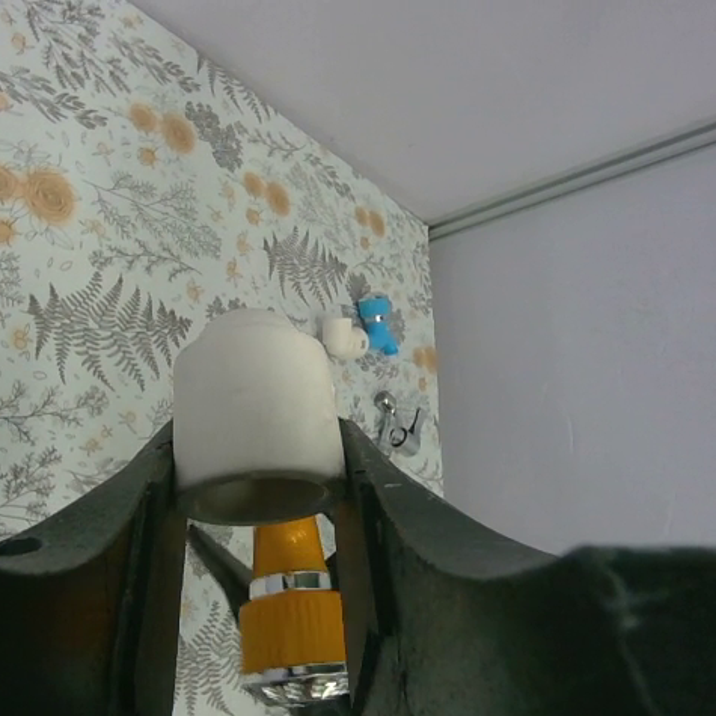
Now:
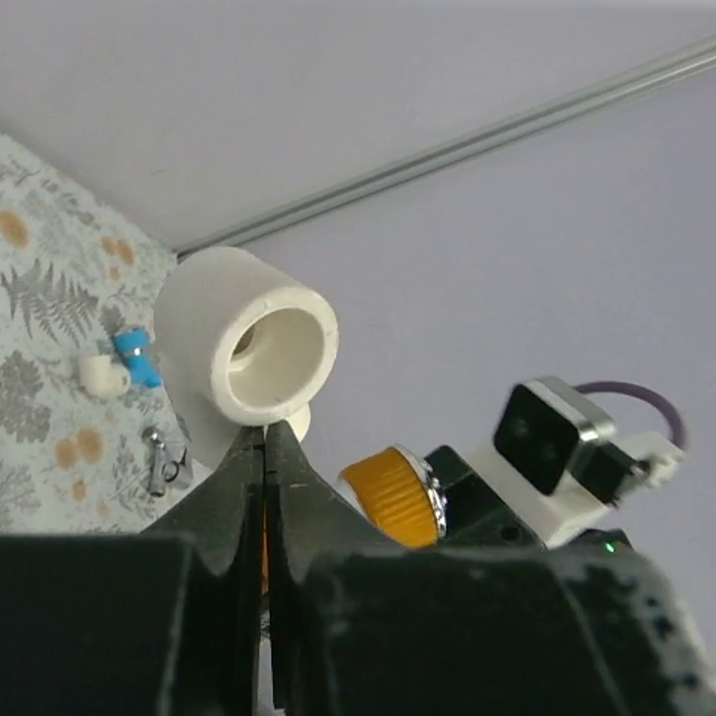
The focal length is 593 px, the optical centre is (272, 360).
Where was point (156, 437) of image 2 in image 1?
[387, 403]
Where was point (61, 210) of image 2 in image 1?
[320, 181]
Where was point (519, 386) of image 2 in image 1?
moved
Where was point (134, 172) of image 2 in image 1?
[392, 144]
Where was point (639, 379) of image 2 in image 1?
out of view
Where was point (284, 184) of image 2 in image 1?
[551, 153]
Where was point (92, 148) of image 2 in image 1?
[354, 122]
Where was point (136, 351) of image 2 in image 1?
[377, 318]
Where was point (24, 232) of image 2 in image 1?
[287, 202]
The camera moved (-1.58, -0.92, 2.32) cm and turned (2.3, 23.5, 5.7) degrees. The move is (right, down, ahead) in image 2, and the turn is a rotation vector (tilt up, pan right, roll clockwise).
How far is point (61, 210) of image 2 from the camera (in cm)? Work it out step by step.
Match in image 1: (320, 181)
Lens distortion: small
Without the rotation = (320, 181) rotated by (-2.3, -23.5, -5.7) degrees = (52, 206)
Parallax in x = 52 - 61 = -9 px, too small to triangulate
Estimated depth ≈ 70.1 cm
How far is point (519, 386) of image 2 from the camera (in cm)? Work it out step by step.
Match in image 1: it moved, so can't triangulate
Estimated depth ≈ 27.4 cm
